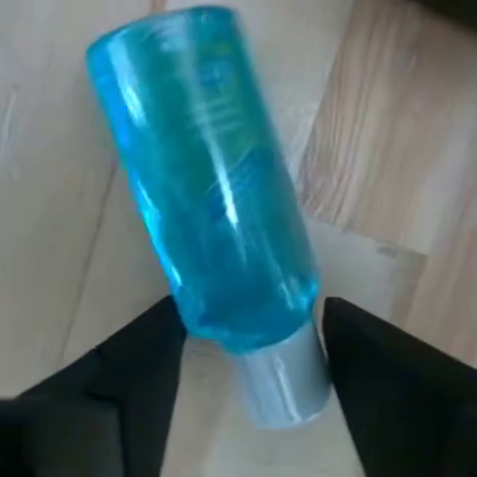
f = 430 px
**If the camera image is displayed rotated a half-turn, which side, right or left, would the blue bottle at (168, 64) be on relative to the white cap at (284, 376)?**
right

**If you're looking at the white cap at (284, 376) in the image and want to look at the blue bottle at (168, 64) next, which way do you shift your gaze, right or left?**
left

